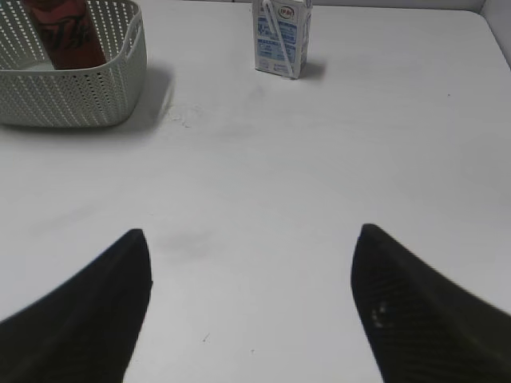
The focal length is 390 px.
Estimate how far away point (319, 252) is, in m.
0.37
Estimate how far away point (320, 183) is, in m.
0.42
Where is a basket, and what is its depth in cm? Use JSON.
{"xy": [80, 95], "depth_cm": 41.7}
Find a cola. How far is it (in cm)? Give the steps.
Location: (68, 36)
Endpoints: (41, 39), (92, 22)
Apparent size = sqrt((92 - 41)**2 + (39 - 22)**2) = 54 px
Physical size ~ 5.3 cm
Distance from the camera = focal length * physical size / apparent size = 390 * 5.3 / 54 = 38.3 cm
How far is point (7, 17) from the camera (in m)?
0.47
